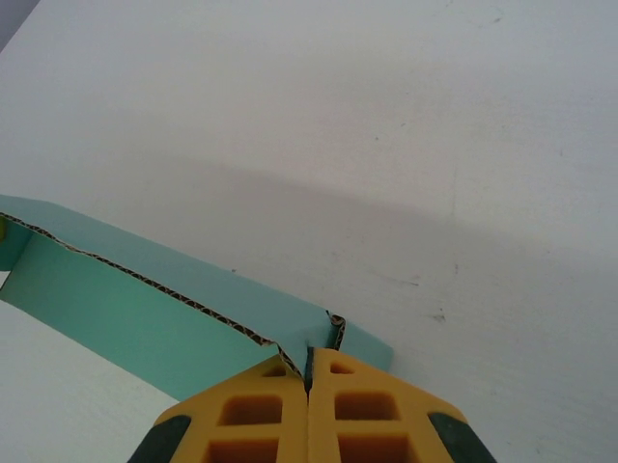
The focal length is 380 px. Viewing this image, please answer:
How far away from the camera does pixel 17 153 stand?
1.176ft

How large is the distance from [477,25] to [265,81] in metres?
0.158

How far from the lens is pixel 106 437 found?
0.223 metres

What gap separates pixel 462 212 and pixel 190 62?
0.881 feet

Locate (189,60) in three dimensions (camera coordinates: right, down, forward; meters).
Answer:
(-0.109, -0.154, 0.337)

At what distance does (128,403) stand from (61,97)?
31.2 cm

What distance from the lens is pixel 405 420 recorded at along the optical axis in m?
0.062

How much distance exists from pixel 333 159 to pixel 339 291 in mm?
89

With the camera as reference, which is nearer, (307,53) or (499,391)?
(499,391)

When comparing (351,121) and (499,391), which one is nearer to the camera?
(499,391)

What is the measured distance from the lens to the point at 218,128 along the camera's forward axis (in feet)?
0.961

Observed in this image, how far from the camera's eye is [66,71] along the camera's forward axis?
38.9 centimetres

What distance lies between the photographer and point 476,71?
0.244m

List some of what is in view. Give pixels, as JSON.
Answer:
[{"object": "teal-green thin corrugated-card paper box", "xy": [146, 319]}]

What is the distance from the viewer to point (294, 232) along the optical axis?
0.238 metres

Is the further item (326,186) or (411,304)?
(326,186)

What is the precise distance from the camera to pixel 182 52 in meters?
0.344

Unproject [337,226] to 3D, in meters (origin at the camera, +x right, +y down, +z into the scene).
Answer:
(0.016, -0.003, 0.231)
